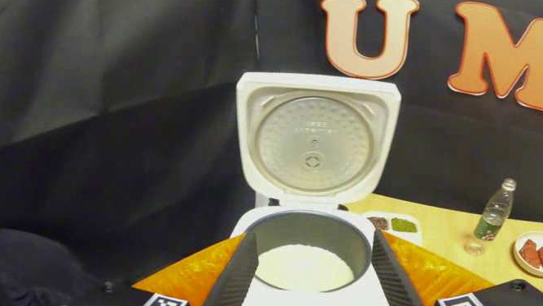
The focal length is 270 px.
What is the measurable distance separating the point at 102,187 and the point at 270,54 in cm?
84.6

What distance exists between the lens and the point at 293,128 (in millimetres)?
410

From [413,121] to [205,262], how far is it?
0.769m

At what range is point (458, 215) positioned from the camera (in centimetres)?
61.7

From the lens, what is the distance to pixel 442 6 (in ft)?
1.705

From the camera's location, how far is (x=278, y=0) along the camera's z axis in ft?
2.959

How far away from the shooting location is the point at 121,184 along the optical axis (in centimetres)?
65.9

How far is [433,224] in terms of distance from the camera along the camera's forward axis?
23.39 inches

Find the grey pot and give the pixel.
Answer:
(304, 265)

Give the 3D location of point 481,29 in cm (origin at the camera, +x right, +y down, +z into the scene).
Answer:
(56.4, -38.0, 46.7)

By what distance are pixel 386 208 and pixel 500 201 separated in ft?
1.114

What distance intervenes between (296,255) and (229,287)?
412mm

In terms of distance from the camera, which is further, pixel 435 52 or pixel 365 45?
pixel 365 45

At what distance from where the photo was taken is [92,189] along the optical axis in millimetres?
575

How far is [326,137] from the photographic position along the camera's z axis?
1.325 feet

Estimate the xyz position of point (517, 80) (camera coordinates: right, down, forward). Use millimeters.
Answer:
(652, -208, 444)

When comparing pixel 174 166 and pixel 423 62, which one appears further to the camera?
pixel 174 166

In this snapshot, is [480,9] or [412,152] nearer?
[480,9]
